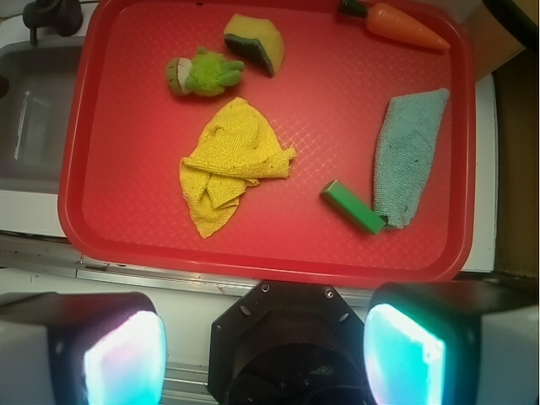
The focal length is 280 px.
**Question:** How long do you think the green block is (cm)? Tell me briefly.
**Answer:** 6.4 cm end to end.

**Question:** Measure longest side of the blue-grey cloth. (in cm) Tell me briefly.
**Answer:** Around 14.0 cm, longest side.

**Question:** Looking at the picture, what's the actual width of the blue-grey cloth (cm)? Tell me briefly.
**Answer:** Approximately 5.6 cm.

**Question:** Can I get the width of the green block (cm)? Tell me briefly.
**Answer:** roughly 1.9 cm

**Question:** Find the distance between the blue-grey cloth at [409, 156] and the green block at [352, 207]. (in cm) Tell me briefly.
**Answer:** Estimated: 8.1 cm.

